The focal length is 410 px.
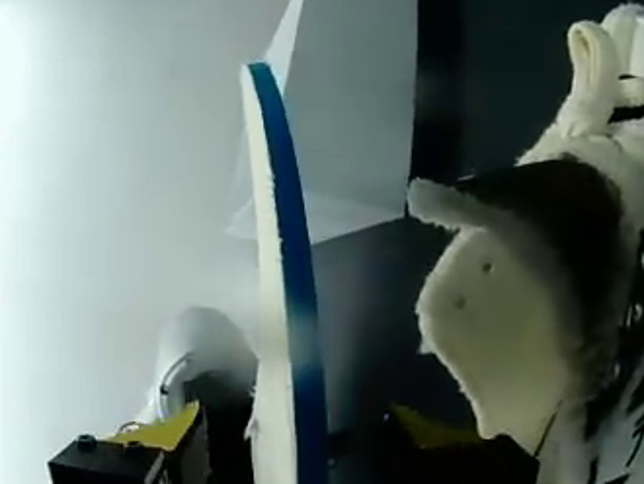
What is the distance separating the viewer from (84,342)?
134.8cm

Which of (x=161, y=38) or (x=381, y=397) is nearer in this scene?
(x=381, y=397)

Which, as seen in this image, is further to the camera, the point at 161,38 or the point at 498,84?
the point at 161,38

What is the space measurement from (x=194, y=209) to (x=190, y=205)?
2.2 cm

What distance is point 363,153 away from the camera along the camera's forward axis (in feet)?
1.295

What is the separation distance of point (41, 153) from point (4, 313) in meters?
0.652

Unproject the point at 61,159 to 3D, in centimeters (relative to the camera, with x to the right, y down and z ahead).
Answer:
(-100.8, -34.0, 135.8)

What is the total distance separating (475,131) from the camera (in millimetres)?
314

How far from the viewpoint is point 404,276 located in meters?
0.383

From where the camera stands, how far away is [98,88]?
55.76 inches

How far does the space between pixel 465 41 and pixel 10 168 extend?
166.7 centimetres

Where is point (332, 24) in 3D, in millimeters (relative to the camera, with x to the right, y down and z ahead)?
(14, -233, 399)

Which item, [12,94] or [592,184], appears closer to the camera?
[592,184]

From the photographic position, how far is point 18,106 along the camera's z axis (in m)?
1.302

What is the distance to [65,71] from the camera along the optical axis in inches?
53.99

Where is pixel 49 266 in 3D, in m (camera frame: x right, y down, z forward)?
(-1.032, 0.080, 1.323)

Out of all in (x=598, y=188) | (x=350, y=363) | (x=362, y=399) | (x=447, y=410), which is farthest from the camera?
(x=350, y=363)

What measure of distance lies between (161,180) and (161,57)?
0.537 metres

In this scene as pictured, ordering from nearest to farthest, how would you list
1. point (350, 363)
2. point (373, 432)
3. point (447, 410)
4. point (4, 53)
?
point (447, 410)
point (373, 432)
point (350, 363)
point (4, 53)

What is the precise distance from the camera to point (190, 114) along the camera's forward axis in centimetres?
153.0

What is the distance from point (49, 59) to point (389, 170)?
1.698 metres

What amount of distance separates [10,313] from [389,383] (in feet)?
5.093

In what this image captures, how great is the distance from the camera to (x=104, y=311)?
4.542ft
